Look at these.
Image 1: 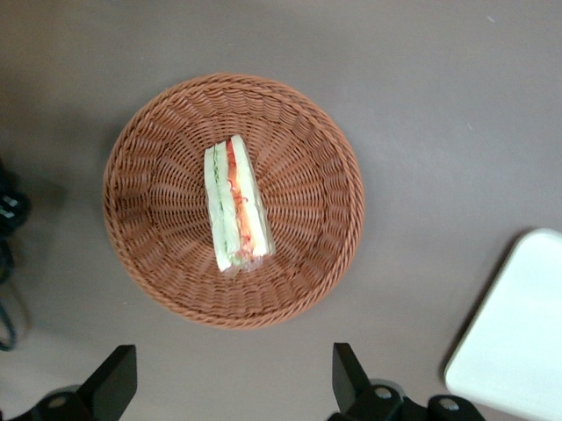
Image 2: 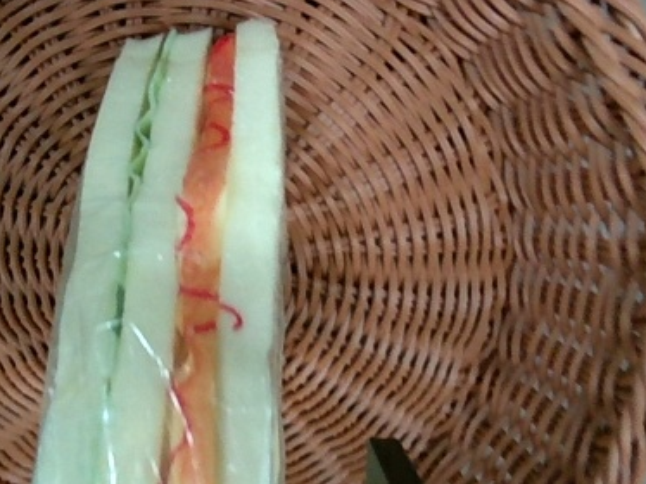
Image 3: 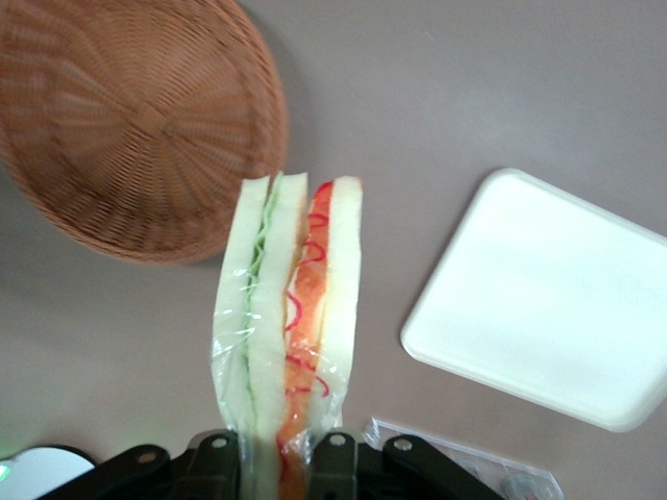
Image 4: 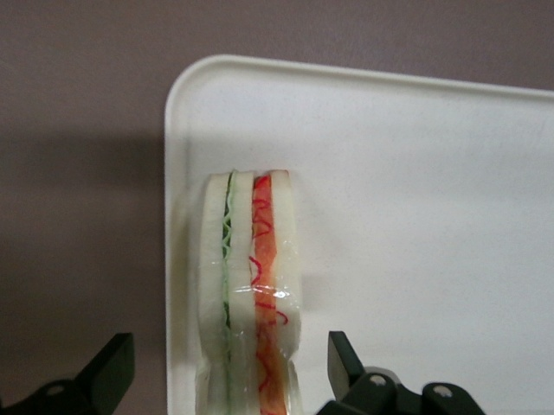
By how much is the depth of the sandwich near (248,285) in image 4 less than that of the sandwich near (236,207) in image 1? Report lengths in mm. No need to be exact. 194
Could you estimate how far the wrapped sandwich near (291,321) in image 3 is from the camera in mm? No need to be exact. 125
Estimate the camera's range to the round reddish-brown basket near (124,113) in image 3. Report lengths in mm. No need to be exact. 427
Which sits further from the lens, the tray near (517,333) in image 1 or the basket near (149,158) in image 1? tray
